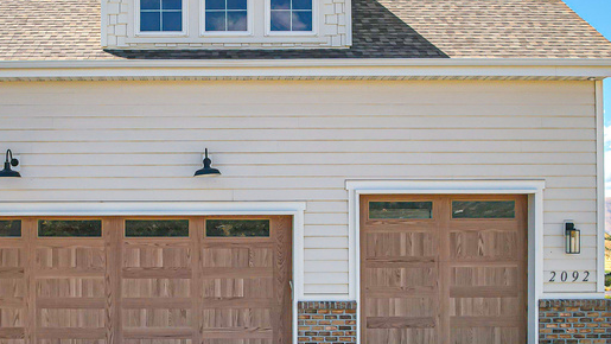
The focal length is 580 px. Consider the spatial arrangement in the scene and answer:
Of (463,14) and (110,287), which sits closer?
(110,287)

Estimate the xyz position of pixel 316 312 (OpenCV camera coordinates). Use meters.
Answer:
(0.11, 1.72, 6.98)

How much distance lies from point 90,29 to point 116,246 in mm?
2992

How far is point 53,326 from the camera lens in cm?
663

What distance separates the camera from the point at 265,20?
7.63m

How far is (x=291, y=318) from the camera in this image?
23.1 feet

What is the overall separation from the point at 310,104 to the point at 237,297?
2.53 metres

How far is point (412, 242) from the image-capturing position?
7363mm

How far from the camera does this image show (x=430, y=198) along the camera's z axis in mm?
7456

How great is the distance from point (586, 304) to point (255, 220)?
165 inches

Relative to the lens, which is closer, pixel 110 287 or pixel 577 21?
pixel 110 287

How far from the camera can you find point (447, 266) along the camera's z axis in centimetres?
738

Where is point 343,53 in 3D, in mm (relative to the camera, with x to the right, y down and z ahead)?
(423, -1434, 7468)

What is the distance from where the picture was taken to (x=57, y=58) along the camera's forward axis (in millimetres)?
6786

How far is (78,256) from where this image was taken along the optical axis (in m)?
6.76

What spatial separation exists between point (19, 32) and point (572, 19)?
7520 mm

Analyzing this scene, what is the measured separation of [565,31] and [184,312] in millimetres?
6208

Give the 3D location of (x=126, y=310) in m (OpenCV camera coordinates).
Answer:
(-2.22, 1.71, 6.76)

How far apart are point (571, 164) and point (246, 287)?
4273mm

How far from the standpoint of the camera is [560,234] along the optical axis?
7.57 metres

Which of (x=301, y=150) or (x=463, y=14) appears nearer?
(x=301, y=150)
